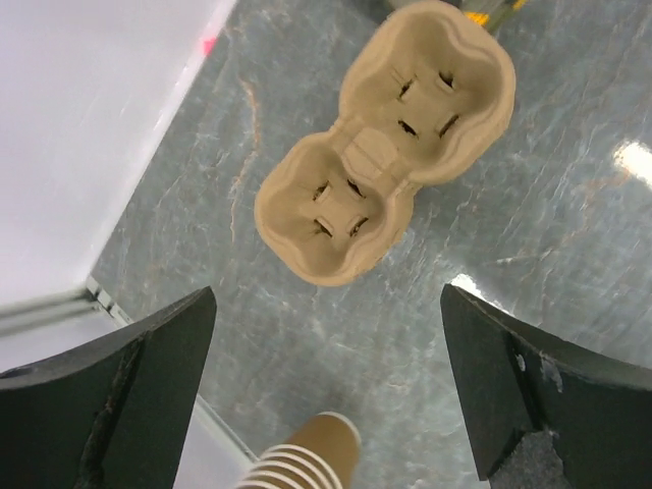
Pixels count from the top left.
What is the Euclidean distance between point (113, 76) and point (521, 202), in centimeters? 41.5 cm
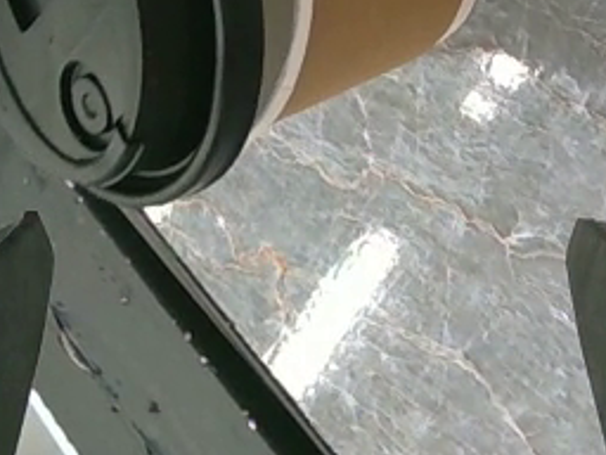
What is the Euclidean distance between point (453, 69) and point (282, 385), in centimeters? 14.5 cm
